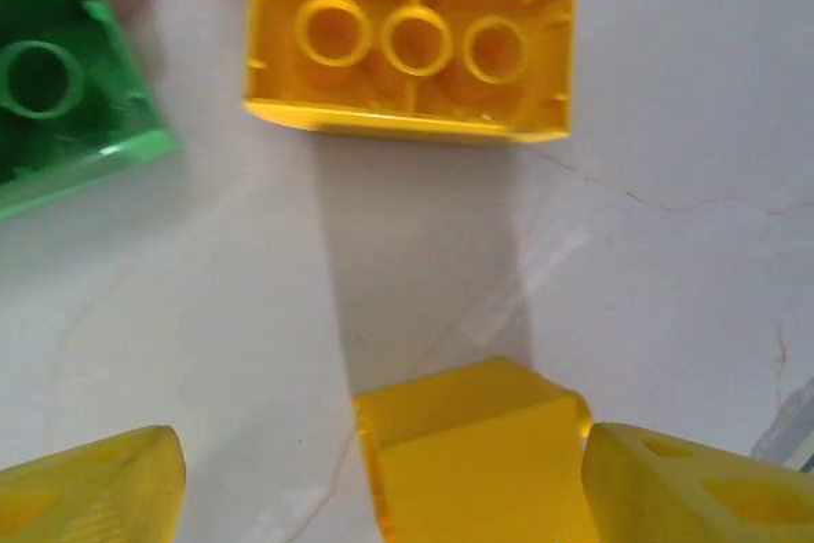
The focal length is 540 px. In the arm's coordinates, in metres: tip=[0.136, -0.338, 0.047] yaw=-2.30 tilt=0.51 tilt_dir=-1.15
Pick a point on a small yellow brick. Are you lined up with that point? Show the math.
Small yellow brick: pixel (477, 473)
Where the gripper would land: (383, 453)
Gap right in the picture ≈ 0.016 m
Gap up in the picture ≈ -0.004 m
Picture right, in the arm's axes = (cos(yaw), sin(yaw)) = (cos(-2.30), sin(-2.30)) = (-0.666, -0.746)
Picture up, in the arm's axes = (-sin(yaw), cos(yaw)) = (0.746, -0.666)
Move = gap right * picture right + gap up * picture up = 0.016 * (-0.666, -0.746) + (-0.004) * (0.746, -0.666) = (-0.014, -0.009) m
Target = tip + move = (0.136, -0.338) + (-0.014, -0.009) = (0.122, -0.347) m
Distance to move = sqrt((-0.014)^2 + (-0.009)^2) = 0.017 m
Lined up (within 0.02 m)? 0.017 < 0.02, so yes
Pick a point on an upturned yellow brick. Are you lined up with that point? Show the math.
Upturned yellow brick: pixel (408, 53)
Where the gripper would land: (383, 453)
Gap right in the picture ≈ 0.009 m
Gap up in the picture ≈ 0.074 m
Picture right, in the arm's axes = (cos(yaw), sin(yaw)) = (cos(-2.30), sin(-2.30)) = (-0.666, -0.746)
Picture up, in the arm's axes = (-sin(yaw), cos(yaw)) = (0.746, -0.666)
Move = gap right * picture right + gap up * picture up = 0.009 * (-0.666, -0.746) + 0.074 * (0.746, -0.666) = (0.049, -0.056) m
Target = tip + move = (0.136, -0.338) + (0.049, -0.056) = (0.185, -0.394) m
Distance to move = sqrt(0.049^2 + (-0.056)^2) = 0.074 m
Lined up (within 0.02 m)? 0.074 >= 0.02, so no
